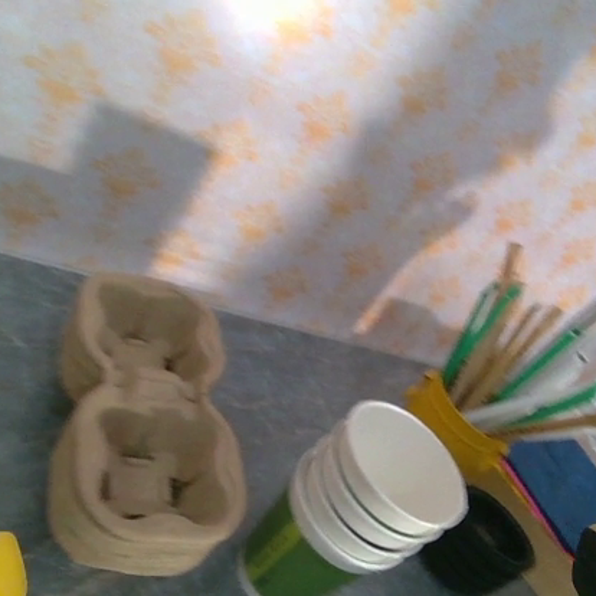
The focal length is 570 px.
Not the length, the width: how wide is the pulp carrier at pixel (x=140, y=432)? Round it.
I'd estimate 11 centimeters.
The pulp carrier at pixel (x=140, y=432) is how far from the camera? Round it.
It's roughly 37 centimeters from the lens.
